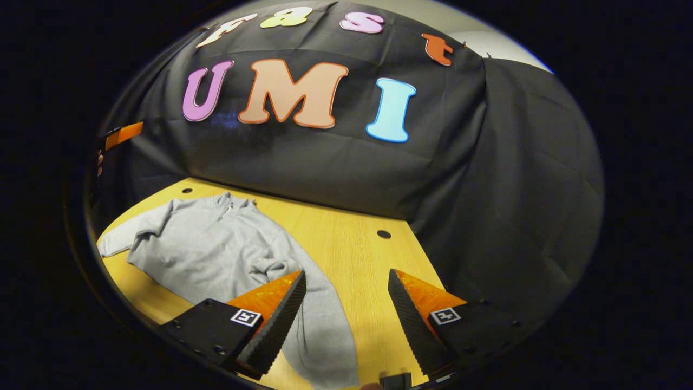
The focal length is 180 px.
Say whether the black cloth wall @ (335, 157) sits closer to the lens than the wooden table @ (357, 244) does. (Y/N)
N

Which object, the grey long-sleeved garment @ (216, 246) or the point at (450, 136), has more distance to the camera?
point at (450, 136)

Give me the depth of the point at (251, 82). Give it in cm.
43.5

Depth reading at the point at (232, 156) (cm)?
58.3

